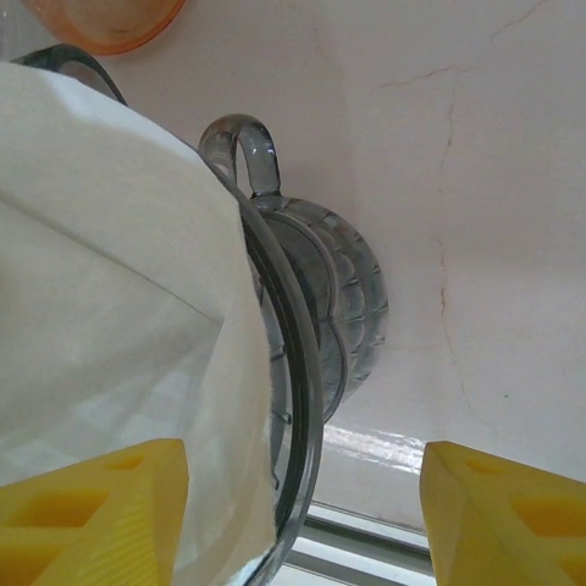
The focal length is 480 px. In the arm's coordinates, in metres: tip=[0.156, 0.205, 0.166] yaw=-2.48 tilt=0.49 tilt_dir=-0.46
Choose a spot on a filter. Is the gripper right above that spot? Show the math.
Filter: pixel (70, 281)
Going straight down, the gripper lands at: (347, 393)
Offset right in the image: about -0.052 m
Offset up in the image: about 0.036 m
Image right, in the arm's axes = (cos(yaw), sin(yaw)) = (cos(-2.48), sin(-2.48)) = (-0.789, -0.614)
Image up, in the arm's axes = (-sin(yaw), cos(yaw)) = (0.614, -0.789)
Move = offset right * image right + offset up * image up = -0.052 * (-0.789, -0.614) + 0.036 * (0.614, -0.789) = (0.063, 0.004) m
Goal = tip + move = (0.156, 0.205) + (0.063, 0.004) = (0.219, 0.209) m
Length of the move = sqrt(0.063^2 + 0.004^2) = 0.063 m
Lined up (within 0.02 m)? 0.063 >= 0.02, so no
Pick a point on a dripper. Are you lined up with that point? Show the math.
Dripper: pixel (319, 294)
Going straight down, the gripper lands at: (347, 393)
Offset right in the image: about -0.009 m
Offset up in the image: about 0.031 m
Image right, in the arm's axes = (cos(yaw), sin(yaw)) = (cos(-2.48), sin(-2.48)) = (-0.789, -0.614)
Image up, in the arm's axes = (-sin(yaw), cos(yaw)) = (0.614, -0.789)
Move = offset right * image right + offset up * image up = -0.009 * (-0.789, -0.614) + 0.031 * (0.614, -0.789) = (0.026, -0.019) m
Goal = tip + move = (0.156, 0.205) + (0.026, -0.019) = (0.182, 0.186) m
Length of the move = sqrt(0.026^2 + (-0.019)^2) = 0.032 m
Lined up (within 0.02 m)? 0.032 >= 0.02, so no
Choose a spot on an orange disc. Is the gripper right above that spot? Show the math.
Orange disc: pixel (106, 18)
Going straight down, the gripper lands at: (347, 393)
Offset right in the image: about -0.146 m
Offset up in the image: about 0.181 m
Image right, in the arm's axes = (cos(yaw), sin(yaw)) = (cos(-2.48), sin(-2.48)) = (-0.789, -0.614)
Image up, in the arm's axes = (-sin(yaw), cos(yaw)) = (0.614, -0.789)
Move = offset right * image right + offset up * image up = -0.146 * (-0.789, -0.614) + 0.181 * (0.614, -0.789) = (0.226, -0.053) m
Goal = tip + move = (0.156, 0.205) + (0.226, -0.053) = (0.382, 0.152) m
Length of the move = sqrt(0.226^2 + (-0.053)^2) = 0.232 m
Lined up (within 0.02 m)? 0.232 >= 0.02, so no
